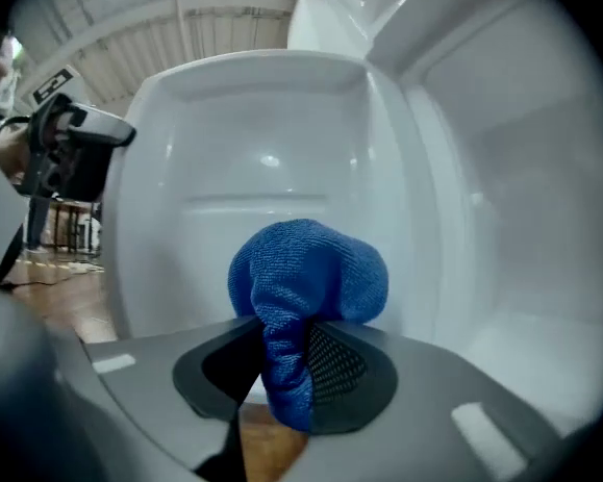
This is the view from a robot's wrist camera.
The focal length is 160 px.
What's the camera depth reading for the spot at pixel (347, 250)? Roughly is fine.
I'd estimate 10 centimetres.

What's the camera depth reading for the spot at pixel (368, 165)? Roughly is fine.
I'd estimate 15 centimetres.

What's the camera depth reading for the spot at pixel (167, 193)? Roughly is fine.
I'd estimate 14 centimetres.

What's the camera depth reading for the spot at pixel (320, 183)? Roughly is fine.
I'd estimate 15 centimetres.

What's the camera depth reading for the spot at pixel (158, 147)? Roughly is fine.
I'd estimate 13 centimetres.

